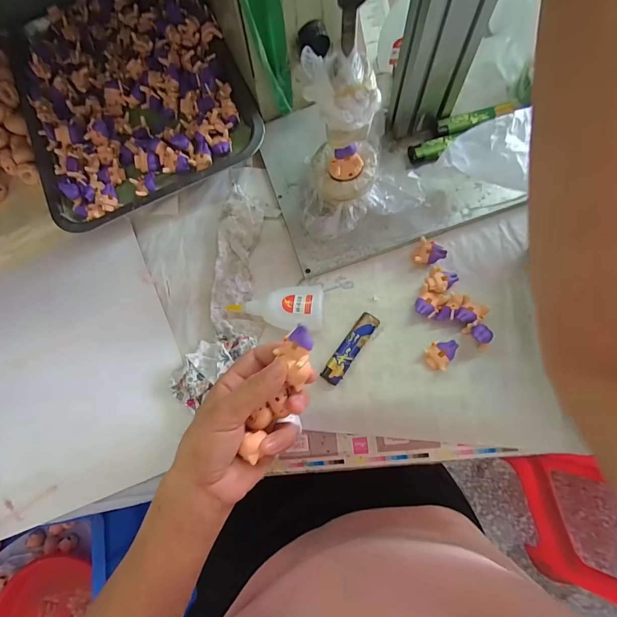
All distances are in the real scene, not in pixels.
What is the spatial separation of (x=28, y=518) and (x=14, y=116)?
478 millimetres

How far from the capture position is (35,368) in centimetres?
37.4

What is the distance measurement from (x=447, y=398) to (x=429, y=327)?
0.071 m

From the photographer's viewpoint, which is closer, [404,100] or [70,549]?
[404,100]

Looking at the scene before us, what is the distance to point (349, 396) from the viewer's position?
0.357 meters

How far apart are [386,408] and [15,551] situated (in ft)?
2.408

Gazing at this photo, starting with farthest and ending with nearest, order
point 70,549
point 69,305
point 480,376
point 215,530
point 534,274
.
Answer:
point 70,549
point 69,305
point 480,376
point 215,530
point 534,274

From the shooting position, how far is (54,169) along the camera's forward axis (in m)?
0.402

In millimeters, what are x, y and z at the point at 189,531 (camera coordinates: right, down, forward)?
(-89, 167, 244)

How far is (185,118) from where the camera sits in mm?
427

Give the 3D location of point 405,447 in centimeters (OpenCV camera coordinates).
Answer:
(9.2, 13.5, 34.5)

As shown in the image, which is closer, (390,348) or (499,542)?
(390,348)

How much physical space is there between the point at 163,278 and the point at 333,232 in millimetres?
198

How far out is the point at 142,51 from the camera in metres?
0.448

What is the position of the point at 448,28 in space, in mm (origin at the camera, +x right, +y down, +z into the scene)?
(112, -227, 325)

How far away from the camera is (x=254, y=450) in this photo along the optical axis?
25.6 cm

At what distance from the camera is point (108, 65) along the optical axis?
443 millimetres

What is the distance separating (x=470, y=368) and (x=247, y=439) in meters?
0.229

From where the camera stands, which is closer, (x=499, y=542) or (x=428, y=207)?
(x=428, y=207)

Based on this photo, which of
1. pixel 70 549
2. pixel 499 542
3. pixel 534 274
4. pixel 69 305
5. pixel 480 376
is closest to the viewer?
pixel 534 274

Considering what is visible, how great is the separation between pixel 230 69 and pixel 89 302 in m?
0.325

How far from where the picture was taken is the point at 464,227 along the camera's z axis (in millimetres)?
399

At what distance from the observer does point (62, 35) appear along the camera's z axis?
44.8 cm
